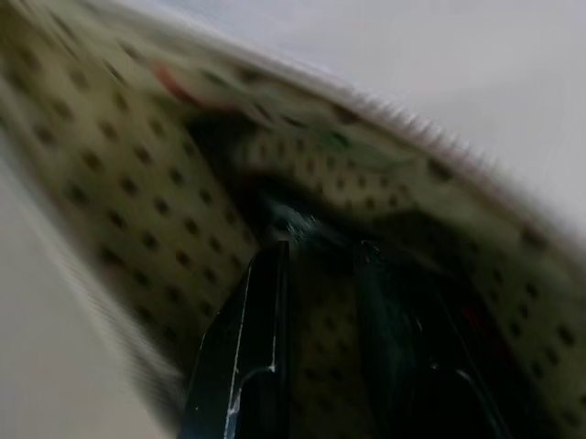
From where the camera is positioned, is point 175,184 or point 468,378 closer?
point 468,378

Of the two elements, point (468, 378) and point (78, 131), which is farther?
point (78, 131)

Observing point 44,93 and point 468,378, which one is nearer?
point 468,378

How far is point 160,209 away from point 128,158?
0.015m

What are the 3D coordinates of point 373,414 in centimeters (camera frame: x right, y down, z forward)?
(1.6, 3.8, 6.9)

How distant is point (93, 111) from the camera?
8.5cm

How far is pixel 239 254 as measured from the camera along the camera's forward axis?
3.79 inches

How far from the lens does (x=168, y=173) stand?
9.4 cm

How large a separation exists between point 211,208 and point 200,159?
1.5 centimetres

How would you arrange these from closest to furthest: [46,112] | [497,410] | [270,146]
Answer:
1. [497,410]
2. [46,112]
3. [270,146]

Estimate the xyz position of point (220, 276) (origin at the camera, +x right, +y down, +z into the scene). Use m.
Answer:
(-0.017, 0.014, 0.090)

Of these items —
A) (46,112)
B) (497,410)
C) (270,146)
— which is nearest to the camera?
(497,410)

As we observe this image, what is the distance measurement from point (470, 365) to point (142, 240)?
0.225ft

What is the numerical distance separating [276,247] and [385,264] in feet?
0.074

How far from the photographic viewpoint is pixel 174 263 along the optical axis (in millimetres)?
84

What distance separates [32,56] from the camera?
78 millimetres

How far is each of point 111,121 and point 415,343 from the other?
0.082m

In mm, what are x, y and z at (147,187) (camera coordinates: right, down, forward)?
(-34, -8, 89)

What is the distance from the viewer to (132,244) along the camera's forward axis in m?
0.079

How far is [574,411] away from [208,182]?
0.094 m

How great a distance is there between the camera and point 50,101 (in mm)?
80

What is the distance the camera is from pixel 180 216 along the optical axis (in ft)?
0.299

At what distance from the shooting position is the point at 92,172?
0.264 ft
